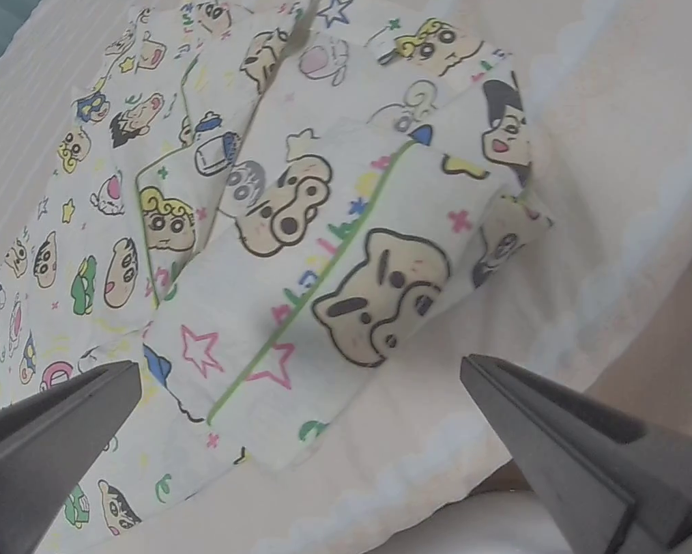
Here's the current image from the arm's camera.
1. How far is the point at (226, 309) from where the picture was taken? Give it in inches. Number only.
5.7
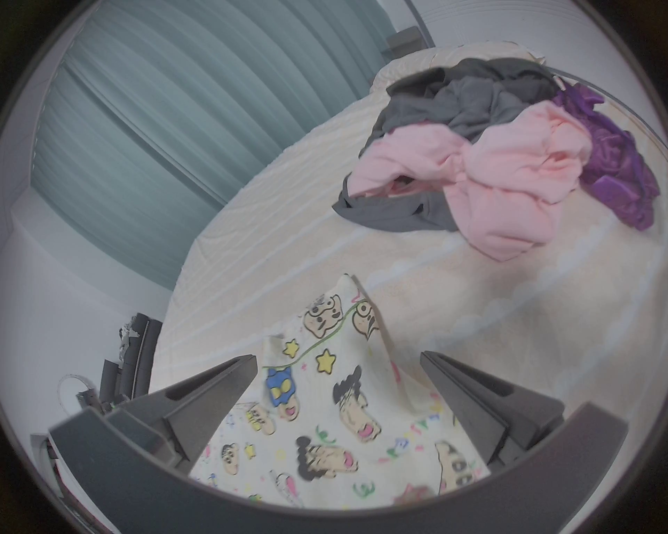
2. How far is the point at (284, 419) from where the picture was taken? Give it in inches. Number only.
5.7
